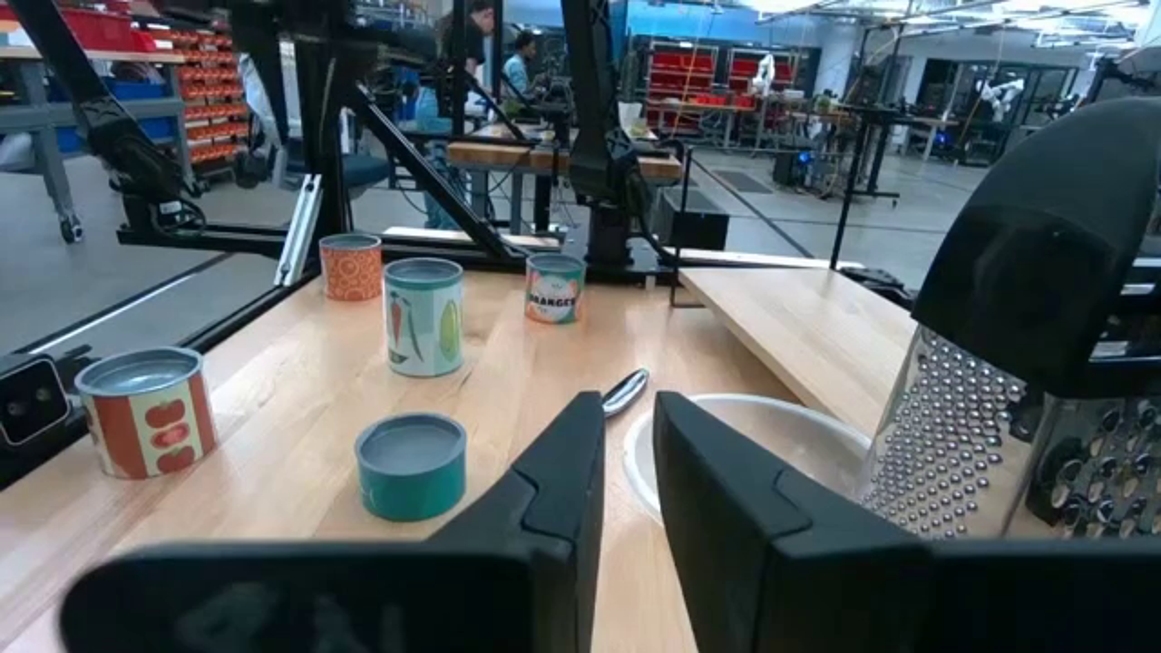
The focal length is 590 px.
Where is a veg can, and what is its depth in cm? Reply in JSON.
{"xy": [425, 280], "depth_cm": 46.6}
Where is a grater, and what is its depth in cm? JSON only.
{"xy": [1013, 454], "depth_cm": 17.0}
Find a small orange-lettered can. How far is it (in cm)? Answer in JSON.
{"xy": [349, 251], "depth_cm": 62.6}
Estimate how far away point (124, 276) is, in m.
2.804
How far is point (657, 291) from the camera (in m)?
0.735
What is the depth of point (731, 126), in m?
4.194
